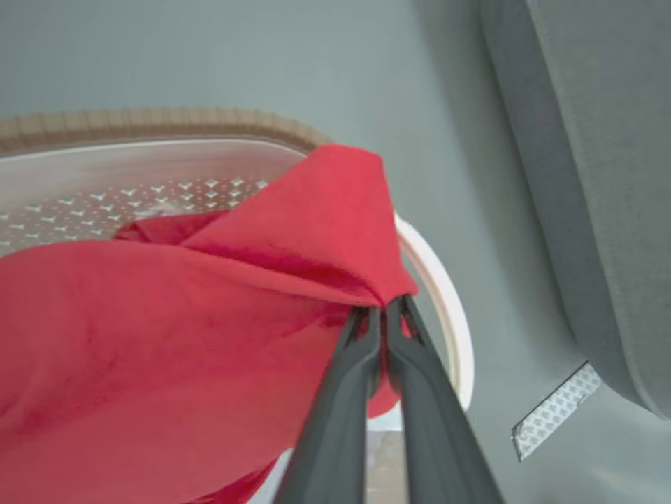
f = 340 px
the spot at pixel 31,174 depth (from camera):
0.13 meters
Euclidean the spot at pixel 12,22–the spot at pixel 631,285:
0.54 meters
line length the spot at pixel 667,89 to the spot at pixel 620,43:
0.05 meters
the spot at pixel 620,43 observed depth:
0.23 meters
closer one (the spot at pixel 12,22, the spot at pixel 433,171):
The spot at pixel 12,22
